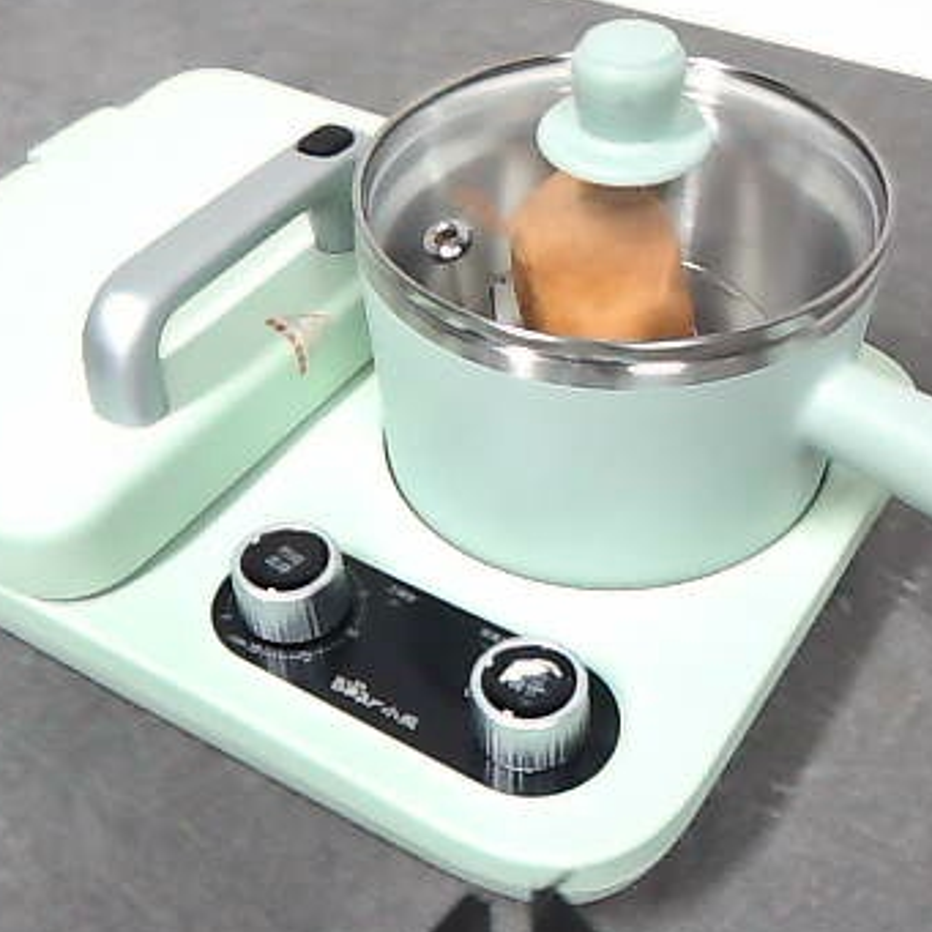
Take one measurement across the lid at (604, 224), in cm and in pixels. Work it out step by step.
Real span ≈ 15.2 cm
Endpoints: (389, 305), (855, 130)
Span in the image = sqrt((855 - 389)^2 + (305 - 130)^2) = 498 px
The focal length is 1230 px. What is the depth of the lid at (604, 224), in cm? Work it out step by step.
Distance from the camera = focal length * real span / span in the image = 1230 * 15.2 / 498 = 37.5 cm
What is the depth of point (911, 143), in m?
0.649
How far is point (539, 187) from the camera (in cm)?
39.0
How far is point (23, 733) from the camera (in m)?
0.417
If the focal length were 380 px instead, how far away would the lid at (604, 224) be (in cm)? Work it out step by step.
Distance from the camera = focal length * real span / span in the image = 380 * 15.2 / 498 = 11.6 cm
